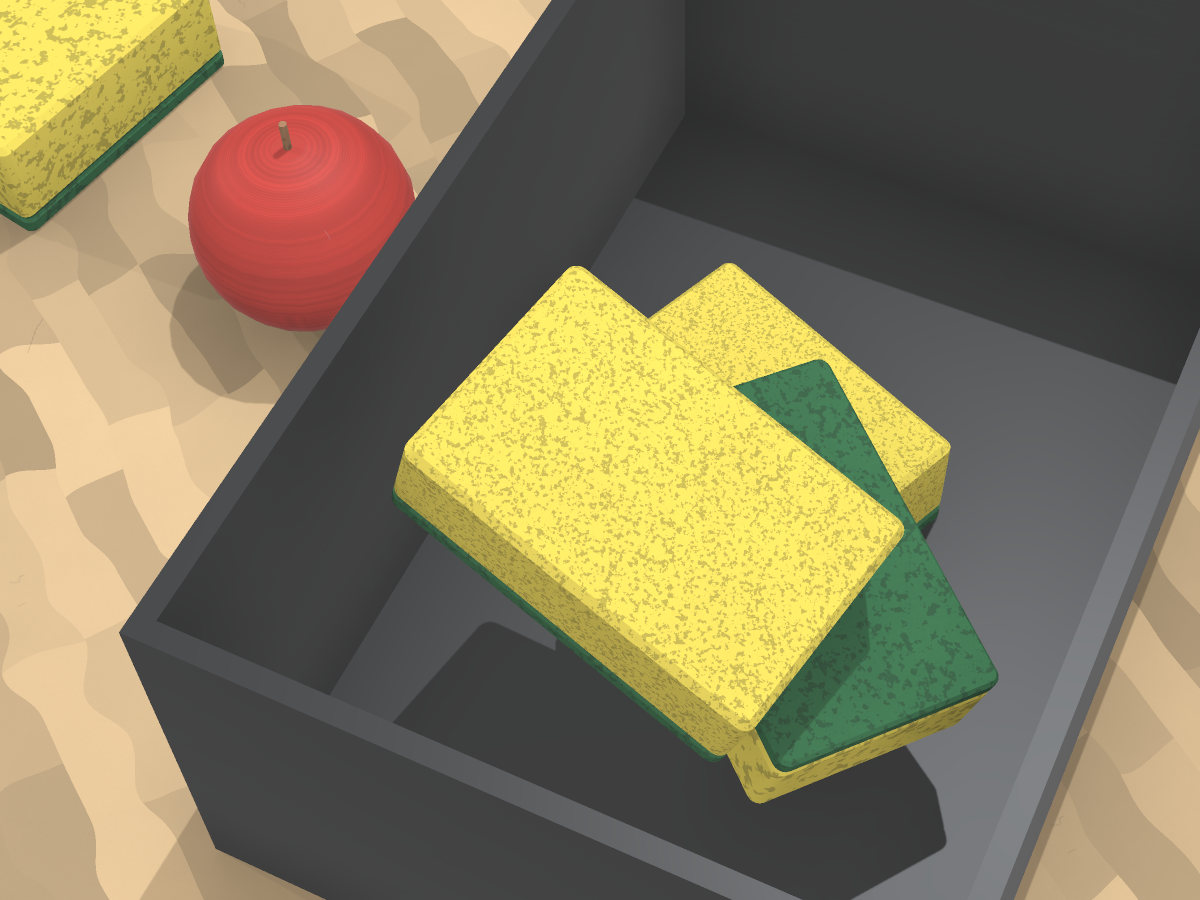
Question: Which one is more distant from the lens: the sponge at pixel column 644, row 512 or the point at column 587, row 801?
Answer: the point at column 587, row 801

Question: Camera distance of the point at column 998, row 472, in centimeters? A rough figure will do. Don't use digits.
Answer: sixty-four centimetres

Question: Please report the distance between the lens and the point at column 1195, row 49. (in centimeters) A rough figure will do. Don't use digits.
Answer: sixty centimetres

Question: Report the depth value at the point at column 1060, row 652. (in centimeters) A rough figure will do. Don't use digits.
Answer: sixty centimetres

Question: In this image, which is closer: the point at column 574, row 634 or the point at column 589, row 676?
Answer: the point at column 574, row 634

